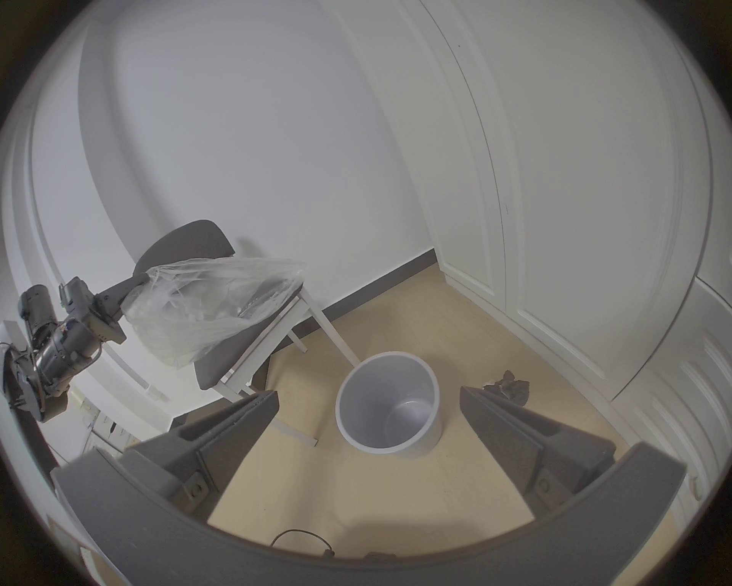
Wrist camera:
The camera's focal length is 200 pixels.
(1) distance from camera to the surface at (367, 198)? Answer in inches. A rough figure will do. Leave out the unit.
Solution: 34
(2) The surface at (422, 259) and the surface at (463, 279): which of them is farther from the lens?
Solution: surface at (422, 259)
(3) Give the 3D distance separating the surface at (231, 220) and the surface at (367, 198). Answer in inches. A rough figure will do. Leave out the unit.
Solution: 25
